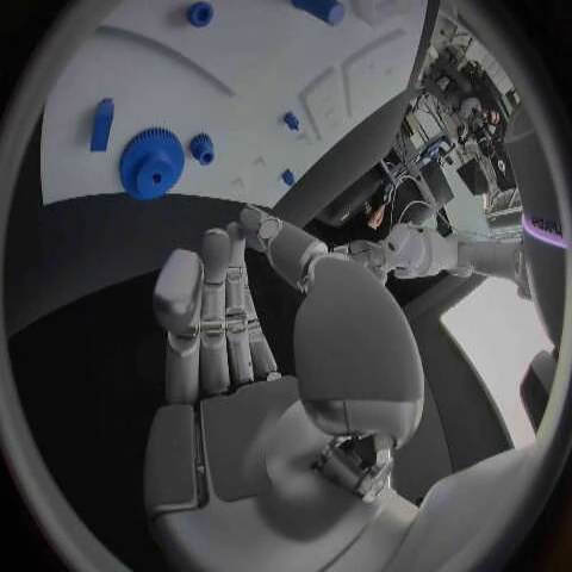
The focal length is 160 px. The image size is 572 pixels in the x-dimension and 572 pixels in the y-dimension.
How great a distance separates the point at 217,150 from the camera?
14.9cm

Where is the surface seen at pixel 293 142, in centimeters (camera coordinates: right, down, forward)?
(2.0, -17.7, 21.1)

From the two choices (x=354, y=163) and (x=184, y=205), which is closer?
(x=184, y=205)

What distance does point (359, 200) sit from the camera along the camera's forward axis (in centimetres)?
138.0

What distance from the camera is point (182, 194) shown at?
17.2 centimetres

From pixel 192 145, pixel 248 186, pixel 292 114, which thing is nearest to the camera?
pixel 192 145

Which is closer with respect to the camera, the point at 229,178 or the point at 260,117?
the point at 260,117

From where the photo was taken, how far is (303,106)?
15.5 cm

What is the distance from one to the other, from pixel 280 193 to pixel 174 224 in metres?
0.227

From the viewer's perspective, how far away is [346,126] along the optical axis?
0.232m

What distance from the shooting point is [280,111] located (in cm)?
14.7

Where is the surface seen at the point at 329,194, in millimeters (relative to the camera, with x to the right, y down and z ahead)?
(193, -287, 583)

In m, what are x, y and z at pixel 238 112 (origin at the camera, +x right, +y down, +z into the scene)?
(-0.042, -0.139, 0.123)

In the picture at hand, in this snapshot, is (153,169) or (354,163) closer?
(153,169)

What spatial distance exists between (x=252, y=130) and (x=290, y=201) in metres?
0.284

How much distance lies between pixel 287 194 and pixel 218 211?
7.42 inches

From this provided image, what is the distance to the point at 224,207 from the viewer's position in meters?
0.262

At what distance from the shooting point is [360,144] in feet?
1.097

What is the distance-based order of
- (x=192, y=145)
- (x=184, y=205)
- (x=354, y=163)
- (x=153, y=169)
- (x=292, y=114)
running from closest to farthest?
(x=153, y=169), (x=192, y=145), (x=292, y=114), (x=184, y=205), (x=354, y=163)

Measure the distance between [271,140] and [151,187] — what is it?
15.4 centimetres

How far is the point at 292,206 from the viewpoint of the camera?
18.30 inches

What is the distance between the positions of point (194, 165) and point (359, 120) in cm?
30.3

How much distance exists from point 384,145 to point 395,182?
2.596ft
